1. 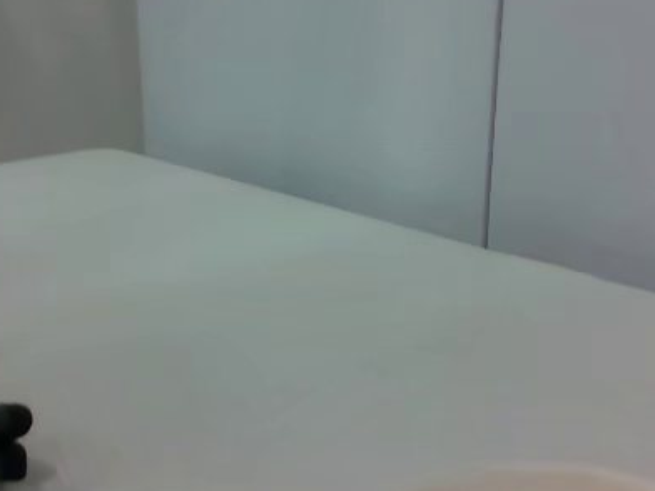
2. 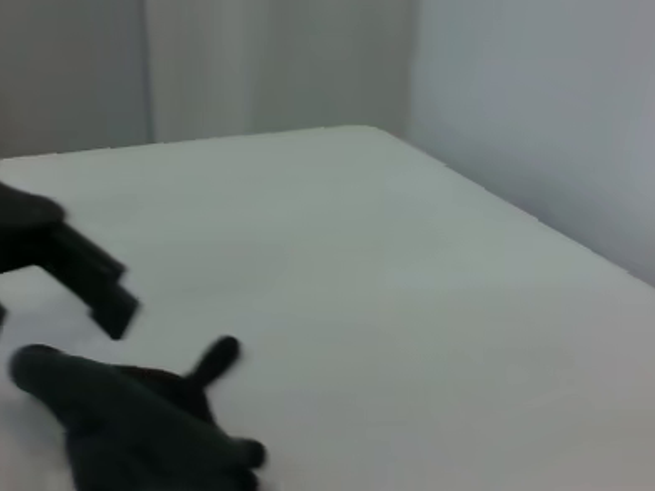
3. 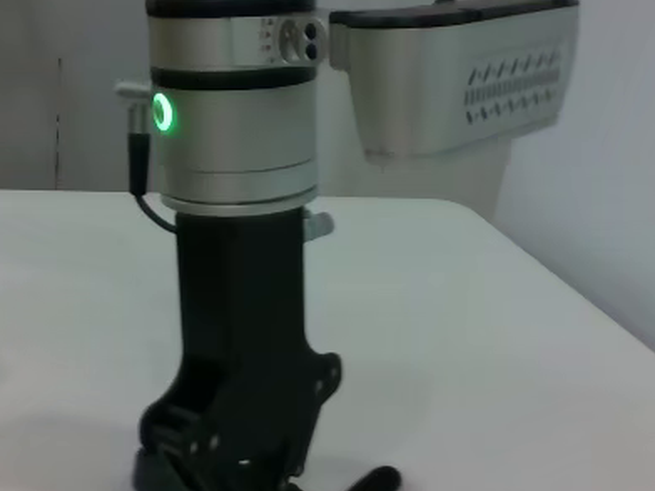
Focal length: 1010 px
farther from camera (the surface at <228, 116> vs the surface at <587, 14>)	surface at <587, 14>
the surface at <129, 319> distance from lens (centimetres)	60
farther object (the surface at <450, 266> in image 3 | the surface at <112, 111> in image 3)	surface at <112, 111> in image 3
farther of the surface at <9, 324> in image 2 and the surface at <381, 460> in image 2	surface at <9, 324> in image 2
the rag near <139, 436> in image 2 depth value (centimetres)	43
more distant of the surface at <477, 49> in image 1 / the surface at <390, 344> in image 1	surface at <477, 49> in image 1
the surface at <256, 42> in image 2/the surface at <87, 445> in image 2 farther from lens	surface at <256, 42> in image 2
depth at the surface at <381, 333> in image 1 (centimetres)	46
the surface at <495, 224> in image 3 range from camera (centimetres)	93
